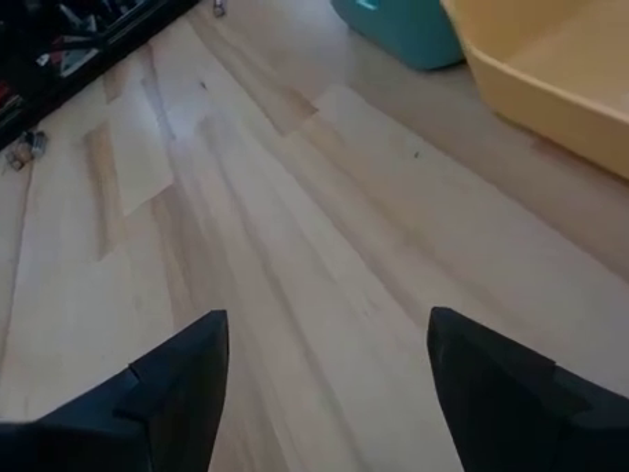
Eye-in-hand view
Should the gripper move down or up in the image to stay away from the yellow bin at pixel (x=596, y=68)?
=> down
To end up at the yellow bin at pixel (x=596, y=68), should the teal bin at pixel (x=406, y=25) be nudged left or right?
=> right
